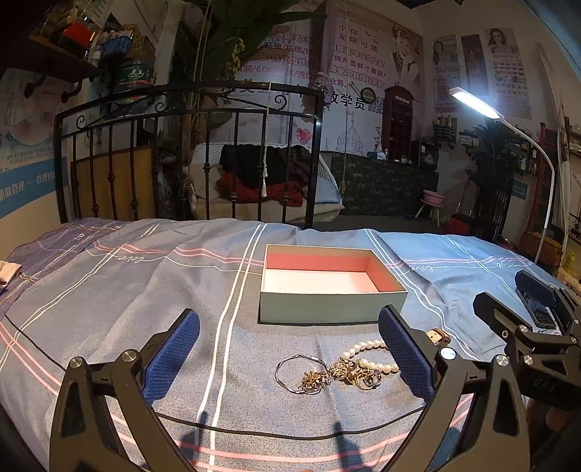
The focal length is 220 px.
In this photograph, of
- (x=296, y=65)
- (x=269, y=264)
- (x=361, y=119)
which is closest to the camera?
(x=269, y=264)

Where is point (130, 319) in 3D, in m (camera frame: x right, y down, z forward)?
(-0.209, 0.098, 0.225)

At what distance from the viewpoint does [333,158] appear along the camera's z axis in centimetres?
233.2

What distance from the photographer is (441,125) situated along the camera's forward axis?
2.44 meters

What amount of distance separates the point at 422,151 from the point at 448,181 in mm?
598

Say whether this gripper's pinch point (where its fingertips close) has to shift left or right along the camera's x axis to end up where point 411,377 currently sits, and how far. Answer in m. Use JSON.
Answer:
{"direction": "right", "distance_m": 0.046}

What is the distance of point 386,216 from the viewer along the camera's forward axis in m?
2.74

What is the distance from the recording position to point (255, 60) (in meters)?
1.97

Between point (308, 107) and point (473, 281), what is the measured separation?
105.62 inches

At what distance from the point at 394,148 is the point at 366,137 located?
0.46 metres

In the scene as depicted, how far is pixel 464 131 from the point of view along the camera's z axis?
6.716 feet

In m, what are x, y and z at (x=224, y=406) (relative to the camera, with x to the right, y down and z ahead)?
(-0.056, 0.139, 0.148)

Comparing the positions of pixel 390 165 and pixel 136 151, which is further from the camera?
pixel 390 165

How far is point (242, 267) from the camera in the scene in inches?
15.75

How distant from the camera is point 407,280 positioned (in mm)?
391

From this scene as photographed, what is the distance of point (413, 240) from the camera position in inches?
22.72

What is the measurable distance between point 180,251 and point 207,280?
4.87 inches

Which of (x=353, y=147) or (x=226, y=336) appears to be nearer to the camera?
(x=226, y=336)

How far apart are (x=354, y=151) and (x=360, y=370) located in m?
3.01

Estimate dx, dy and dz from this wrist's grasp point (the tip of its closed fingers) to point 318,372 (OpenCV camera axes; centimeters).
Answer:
(2.8, 9.3, 6.6)

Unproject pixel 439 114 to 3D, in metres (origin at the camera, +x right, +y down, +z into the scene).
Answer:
(2.315, -2.013, 2.429)

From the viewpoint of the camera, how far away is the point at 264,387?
17.8cm

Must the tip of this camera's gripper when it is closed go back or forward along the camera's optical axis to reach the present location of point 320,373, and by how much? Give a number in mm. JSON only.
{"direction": "forward", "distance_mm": 63}

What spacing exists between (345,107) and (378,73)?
89.0cm

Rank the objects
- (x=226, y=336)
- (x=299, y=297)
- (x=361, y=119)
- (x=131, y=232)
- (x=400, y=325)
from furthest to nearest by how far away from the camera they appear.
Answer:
(x=361, y=119) → (x=131, y=232) → (x=299, y=297) → (x=226, y=336) → (x=400, y=325)

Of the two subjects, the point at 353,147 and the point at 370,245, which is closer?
the point at 370,245

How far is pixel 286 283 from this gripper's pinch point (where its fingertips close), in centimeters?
24.2
